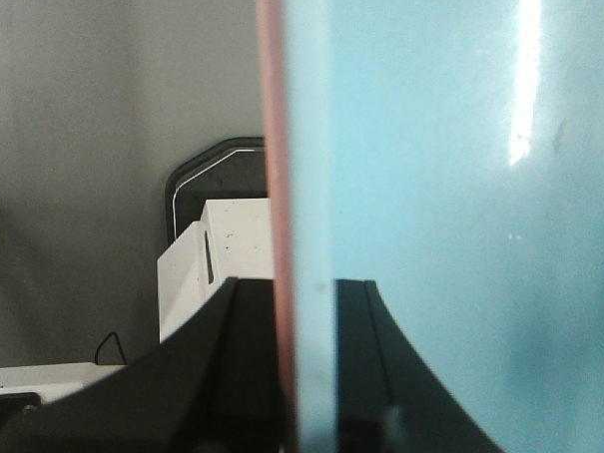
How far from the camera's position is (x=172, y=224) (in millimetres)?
1004

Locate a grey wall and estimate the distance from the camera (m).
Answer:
(85, 140), 0.925 m

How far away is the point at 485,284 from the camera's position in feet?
0.709

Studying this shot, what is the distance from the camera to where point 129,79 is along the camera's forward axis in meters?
0.957

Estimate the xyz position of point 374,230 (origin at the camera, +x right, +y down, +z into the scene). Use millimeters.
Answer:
(30, 2, 205)

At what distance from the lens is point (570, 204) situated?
0.710 ft

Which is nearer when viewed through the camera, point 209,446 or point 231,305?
point 209,446

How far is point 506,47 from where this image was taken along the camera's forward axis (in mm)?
193

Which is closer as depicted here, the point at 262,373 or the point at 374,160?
the point at 262,373

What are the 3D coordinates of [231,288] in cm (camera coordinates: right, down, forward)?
(-1.6, 1.4, 11.2)

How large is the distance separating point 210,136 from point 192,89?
10.8cm

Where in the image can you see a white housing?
(219, 253)

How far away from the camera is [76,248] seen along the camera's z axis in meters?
0.868

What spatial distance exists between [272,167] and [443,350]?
6.56 inches

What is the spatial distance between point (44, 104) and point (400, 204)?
2.999 feet

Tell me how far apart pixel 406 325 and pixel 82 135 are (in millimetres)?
869

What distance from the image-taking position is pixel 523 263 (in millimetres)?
216

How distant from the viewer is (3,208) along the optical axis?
1044mm

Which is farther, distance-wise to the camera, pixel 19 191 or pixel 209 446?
pixel 19 191
